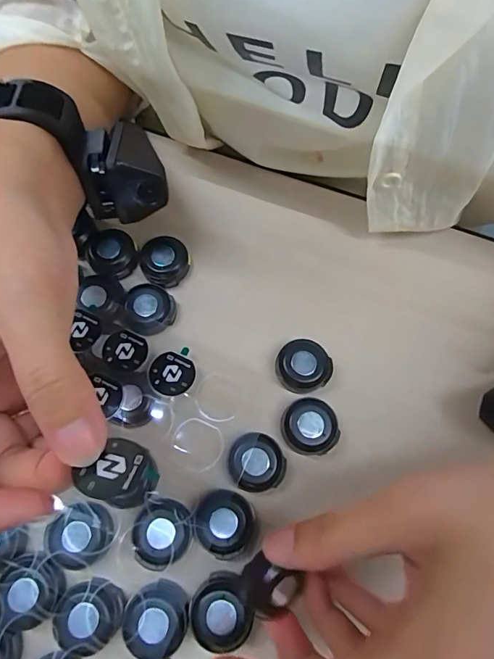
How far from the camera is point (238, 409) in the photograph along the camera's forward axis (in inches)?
8.88

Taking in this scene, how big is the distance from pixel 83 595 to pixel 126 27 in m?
0.26

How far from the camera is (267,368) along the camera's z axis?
24.2 centimetres

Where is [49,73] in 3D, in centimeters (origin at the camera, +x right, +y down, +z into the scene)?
(-11.1, -14.3, 23.5)

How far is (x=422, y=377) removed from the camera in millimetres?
248

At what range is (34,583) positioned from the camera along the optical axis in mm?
193

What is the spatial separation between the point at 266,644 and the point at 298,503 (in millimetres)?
63

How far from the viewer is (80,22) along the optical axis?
0.24 meters

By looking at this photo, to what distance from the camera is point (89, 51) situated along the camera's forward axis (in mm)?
245

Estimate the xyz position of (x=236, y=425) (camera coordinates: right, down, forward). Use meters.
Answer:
(-0.006, 0.051, 0.221)

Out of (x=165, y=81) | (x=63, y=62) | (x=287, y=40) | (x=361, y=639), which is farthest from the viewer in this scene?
(x=63, y=62)

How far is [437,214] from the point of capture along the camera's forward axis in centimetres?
24.4

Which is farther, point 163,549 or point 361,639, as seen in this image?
point 163,549

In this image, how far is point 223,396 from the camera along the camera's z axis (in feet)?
0.75

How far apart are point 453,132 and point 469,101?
0.054 feet

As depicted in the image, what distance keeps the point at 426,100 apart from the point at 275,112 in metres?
0.11

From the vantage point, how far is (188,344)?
0.779 feet

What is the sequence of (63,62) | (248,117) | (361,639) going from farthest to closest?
(248,117) → (63,62) → (361,639)

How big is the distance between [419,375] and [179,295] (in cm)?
15.1

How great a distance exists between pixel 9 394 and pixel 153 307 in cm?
9.2

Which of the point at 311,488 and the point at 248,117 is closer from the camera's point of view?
the point at 311,488

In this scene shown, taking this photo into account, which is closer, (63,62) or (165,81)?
(165,81)

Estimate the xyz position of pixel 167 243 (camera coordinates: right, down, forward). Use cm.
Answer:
(-4.8, -5.2, 25.3)
